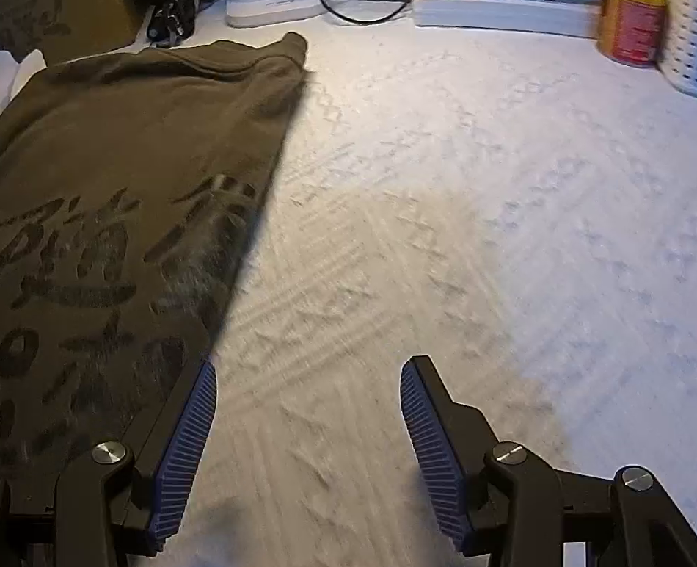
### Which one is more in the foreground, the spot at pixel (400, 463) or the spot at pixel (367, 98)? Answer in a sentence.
Depth-wise, of the spot at pixel (400, 463) and the spot at pixel (367, 98), the nearer is the spot at pixel (400, 463).

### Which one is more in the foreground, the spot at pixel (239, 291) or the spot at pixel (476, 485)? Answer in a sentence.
Depth-wise, of the spot at pixel (239, 291) and the spot at pixel (476, 485), the nearer is the spot at pixel (476, 485).

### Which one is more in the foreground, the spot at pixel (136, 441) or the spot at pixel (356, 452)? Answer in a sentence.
Depth-wise, of the spot at pixel (136, 441) and the spot at pixel (356, 452), the nearer is the spot at pixel (136, 441).

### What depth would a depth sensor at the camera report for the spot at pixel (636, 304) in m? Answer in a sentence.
The distance from the camera to the spot at pixel (636, 304) is 0.160 m.

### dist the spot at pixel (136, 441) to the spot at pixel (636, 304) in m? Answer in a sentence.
The spot at pixel (636, 304) lies at a distance from the spot at pixel (136, 441) of about 0.181 m.

